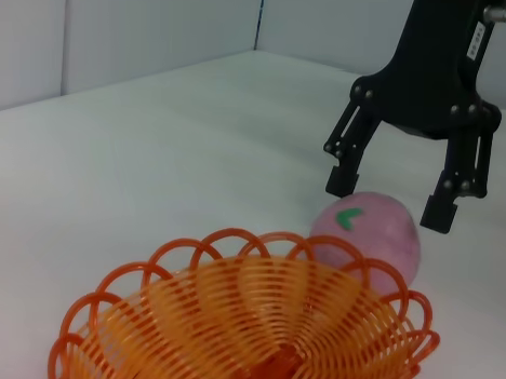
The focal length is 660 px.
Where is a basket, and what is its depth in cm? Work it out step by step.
Location: (255, 315)
Opposite edges: (74, 305), (429, 305)
Span in the image = 429 - 74 = 355 px
Actual span ~ 16.6 cm
Distance from the camera = focal length * actual span / span in the image = 660 * 16.6 / 355 = 30.9 cm
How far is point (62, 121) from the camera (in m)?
0.57
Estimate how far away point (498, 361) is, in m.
0.33
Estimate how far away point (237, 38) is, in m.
0.87
